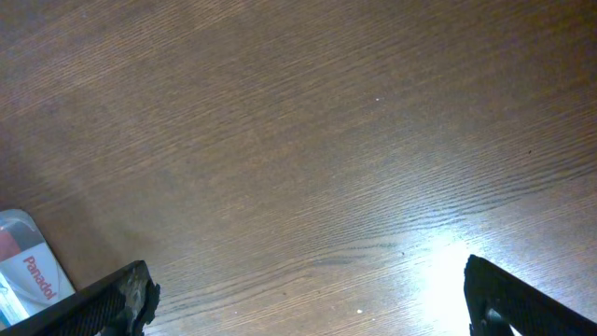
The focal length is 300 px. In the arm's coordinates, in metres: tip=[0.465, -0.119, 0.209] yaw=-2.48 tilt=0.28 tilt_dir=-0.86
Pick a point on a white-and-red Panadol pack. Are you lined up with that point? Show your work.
White-and-red Panadol pack: at (34, 271)
Going straight down, the gripper lands at: (300, 170)
Offset right in the image: about -0.263 m
Offset up in the image: about -0.097 m
Image right, in the arm's axes = (cos(yaw), sin(yaw)) = (cos(-2.48), sin(-2.48)) = (-0.789, -0.614)
Image up, in the arm's axes = (-sin(yaw), cos(yaw)) = (0.614, -0.789)
Move = offset right * image right + offset up * image up = -0.263 * (-0.789, -0.614) + (-0.097) * (0.614, -0.789) = (0.148, 0.238) m
Goal = tip + move = (0.465, -0.119) + (0.148, 0.238) = (0.613, 0.119) m
Length of the move = sqrt(0.148^2 + 0.238^2) = 0.280 m
Lined up (within 0.02 m)? 0.280 >= 0.02, so no
